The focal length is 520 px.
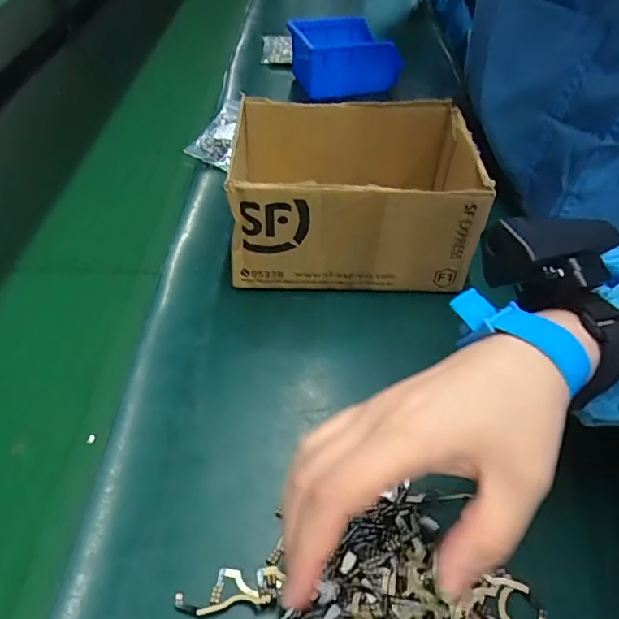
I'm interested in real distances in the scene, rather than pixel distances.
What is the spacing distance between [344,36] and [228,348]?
0.540m

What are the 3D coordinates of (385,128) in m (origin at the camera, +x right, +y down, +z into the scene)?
(0.073, -0.174, 0.498)

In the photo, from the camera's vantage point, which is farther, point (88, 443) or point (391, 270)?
point (391, 270)

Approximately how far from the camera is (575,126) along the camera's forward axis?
1.536 feet

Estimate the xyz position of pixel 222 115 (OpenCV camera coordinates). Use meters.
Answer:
(-0.110, -0.247, 0.659)

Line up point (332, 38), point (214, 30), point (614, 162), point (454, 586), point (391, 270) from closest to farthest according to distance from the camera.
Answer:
point (454, 586) < point (391, 270) < point (614, 162) < point (332, 38) < point (214, 30)

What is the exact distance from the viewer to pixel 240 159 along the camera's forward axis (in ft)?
1.728

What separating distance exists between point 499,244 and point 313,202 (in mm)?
152

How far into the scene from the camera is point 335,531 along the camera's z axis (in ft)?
0.669

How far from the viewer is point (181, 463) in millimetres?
326

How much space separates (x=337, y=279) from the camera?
430mm

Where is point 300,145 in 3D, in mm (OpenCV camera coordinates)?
(-9, -164, 516)

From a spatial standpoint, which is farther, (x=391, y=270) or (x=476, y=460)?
(x=391, y=270)

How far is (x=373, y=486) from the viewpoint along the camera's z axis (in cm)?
20.5

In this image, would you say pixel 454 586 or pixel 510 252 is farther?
pixel 510 252

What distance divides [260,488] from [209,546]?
4.3 cm

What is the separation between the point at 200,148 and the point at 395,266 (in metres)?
0.300

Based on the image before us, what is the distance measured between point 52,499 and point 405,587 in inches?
8.44

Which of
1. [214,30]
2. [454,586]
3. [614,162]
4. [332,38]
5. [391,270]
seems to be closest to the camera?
[454,586]

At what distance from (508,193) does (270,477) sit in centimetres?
38.6

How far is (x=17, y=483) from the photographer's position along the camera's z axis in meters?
0.329

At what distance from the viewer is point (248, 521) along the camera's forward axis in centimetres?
30.6

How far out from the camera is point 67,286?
471mm
